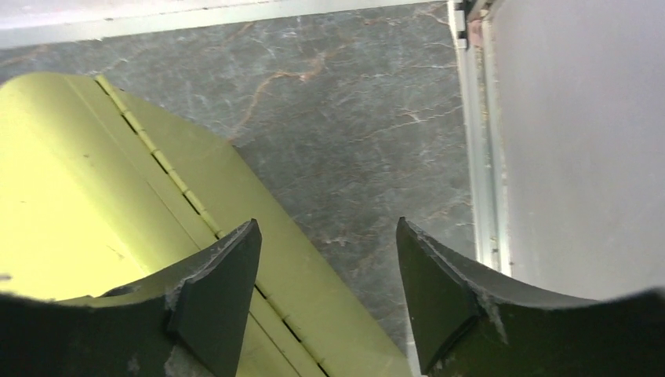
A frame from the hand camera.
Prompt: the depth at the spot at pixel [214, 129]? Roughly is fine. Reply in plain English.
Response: I'd say 13 inches.

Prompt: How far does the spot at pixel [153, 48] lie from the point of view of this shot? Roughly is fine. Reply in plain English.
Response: The camera is 14 inches from the spot at pixel [153, 48].

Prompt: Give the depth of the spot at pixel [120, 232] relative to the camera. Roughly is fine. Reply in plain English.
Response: Estimated at 5 inches.

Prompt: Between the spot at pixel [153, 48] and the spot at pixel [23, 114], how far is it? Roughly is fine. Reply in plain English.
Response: About 10 inches.

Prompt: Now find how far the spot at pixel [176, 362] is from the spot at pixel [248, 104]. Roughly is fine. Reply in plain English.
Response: Roughly 12 inches.

